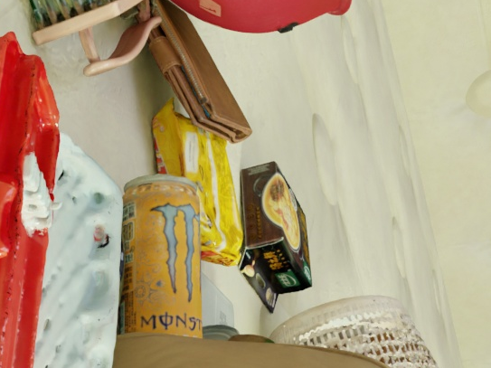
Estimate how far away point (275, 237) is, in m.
0.89
